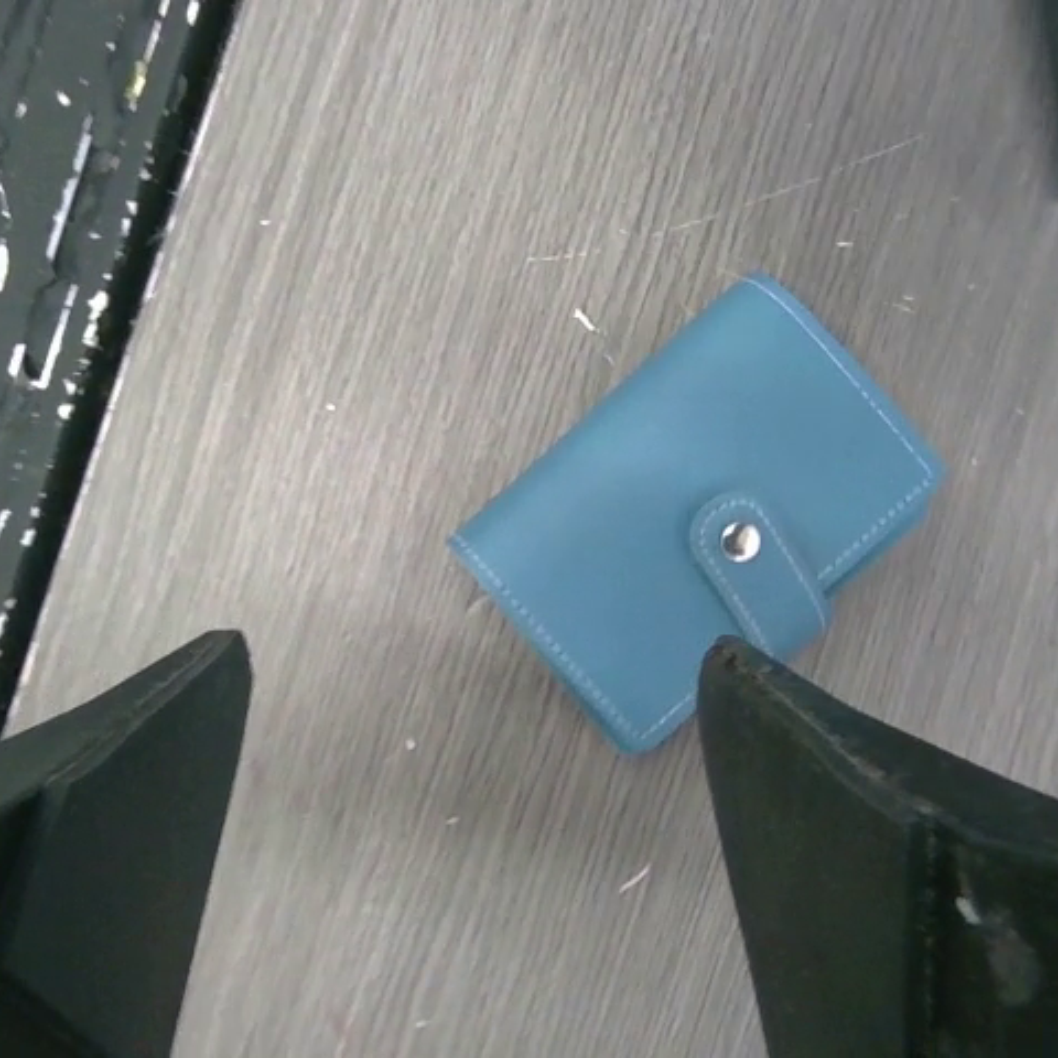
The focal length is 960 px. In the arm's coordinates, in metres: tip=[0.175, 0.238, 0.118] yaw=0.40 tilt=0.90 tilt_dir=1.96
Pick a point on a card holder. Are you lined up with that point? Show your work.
Card holder: pixel (746, 472)
Where the gripper would land, going straight down: (464, 616)
Error right in the picture ≈ 0.068 m
Error up in the picture ≈ 0.036 m
Picture right, in the arm's axes = (cos(yaw), sin(yaw)) = (cos(0.40), sin(0.40)) = (0.921, 0.389)
Picture up, in the arm's axes = (-sin(yaw), cos(yaw)) = (-0.389, 0.921)
Move = error right × picture right + error up × picture up = 0.068 × (0.921, 0.389) + 0.036 × (-0.389, 0.921) = (0.049, 0.060) m
Target = tip + move = (0.175, 0.238) + (0.049, 0.060) = (0.224, 0.298) m
Distance to move = √(0.049² + 0.060²) = 0.077 m
Lined up (within 0.02 m)? 0.077 ≥ 0.02, so no
